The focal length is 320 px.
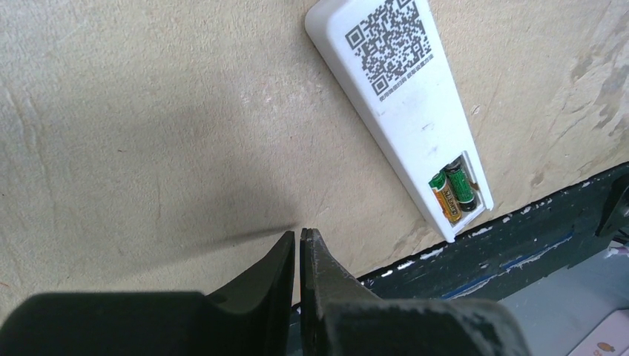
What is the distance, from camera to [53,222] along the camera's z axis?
4.35 inches

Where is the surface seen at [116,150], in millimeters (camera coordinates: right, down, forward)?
(-69, -10, 107)

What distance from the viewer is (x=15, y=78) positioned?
0.087 m

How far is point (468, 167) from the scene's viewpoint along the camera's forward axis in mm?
159

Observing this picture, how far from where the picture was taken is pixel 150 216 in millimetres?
125

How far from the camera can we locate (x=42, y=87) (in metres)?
0.091

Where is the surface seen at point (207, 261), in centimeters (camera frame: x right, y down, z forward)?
(-5.2, 3.7, 14.8)

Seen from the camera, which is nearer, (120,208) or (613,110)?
(120,208)

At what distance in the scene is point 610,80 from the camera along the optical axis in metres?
0.206

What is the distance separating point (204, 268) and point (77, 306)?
0.124 metres

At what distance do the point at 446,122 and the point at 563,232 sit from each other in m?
0.246

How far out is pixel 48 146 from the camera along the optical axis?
98 millimetres

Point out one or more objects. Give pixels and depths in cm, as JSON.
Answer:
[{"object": "batteries", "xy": [455, 193], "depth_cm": 17.2}, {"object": "white remote control", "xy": [416, 96], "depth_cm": 12.0}]

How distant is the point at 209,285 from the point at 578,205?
0.313 meters

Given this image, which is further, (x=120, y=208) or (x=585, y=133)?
(x=585, y=133)

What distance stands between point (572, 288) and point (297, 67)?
45.8 centimetres

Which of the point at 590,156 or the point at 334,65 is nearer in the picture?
the point at 334,65

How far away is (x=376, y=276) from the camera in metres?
0.208
